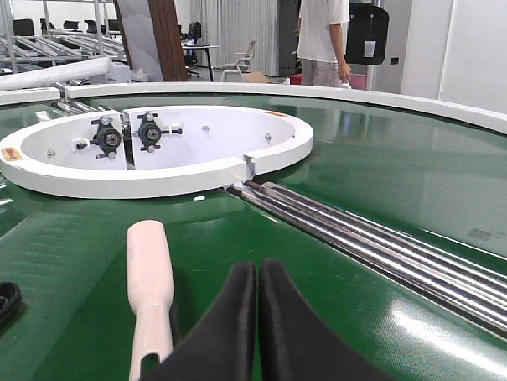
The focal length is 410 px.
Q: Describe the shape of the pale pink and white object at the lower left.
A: It is long and narrow, with a rounded far end and a slimmer section nearer the camera.
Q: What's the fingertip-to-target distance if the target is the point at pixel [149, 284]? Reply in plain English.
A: About 232 mm straight-line.
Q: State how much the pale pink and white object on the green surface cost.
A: The photo doesn't show what it cost, so I can't tell.
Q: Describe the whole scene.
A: A green surface with white raised edges fills most of the view, with a curved white-rimmed structure, long metallic strips and a pale pink and white object on it. Dark gripper fingers reach in from the bottom edge. A person in a light top stands in the background of a bright room, with their head out of view.
